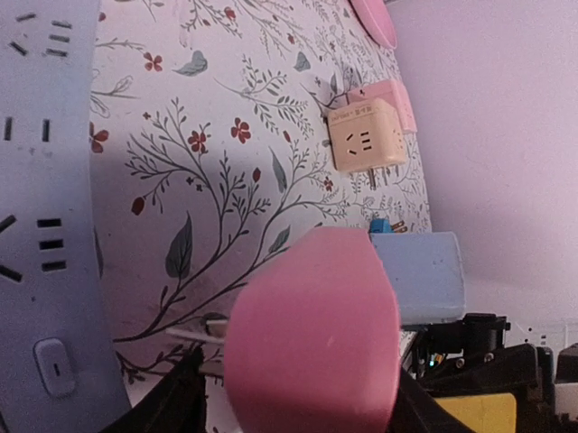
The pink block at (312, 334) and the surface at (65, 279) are 0.072 m apart.
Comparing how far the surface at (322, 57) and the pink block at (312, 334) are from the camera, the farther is the surface at (322, 57).
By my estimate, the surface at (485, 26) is 0.529 m from the camera.
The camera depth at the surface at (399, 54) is 0.666 m.
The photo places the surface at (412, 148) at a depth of 0.568 m.
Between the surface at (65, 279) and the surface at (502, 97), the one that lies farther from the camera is the surface at (502, 97).
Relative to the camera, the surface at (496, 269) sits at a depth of 0.589 m.
